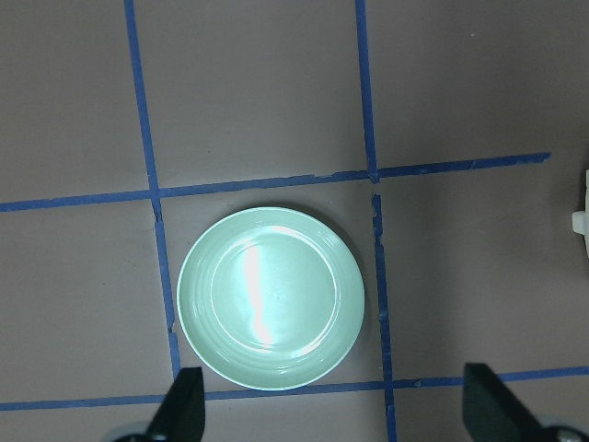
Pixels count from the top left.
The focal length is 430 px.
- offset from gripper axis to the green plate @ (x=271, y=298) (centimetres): 4.1 left / 6.3 down
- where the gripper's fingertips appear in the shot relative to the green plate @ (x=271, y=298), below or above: below
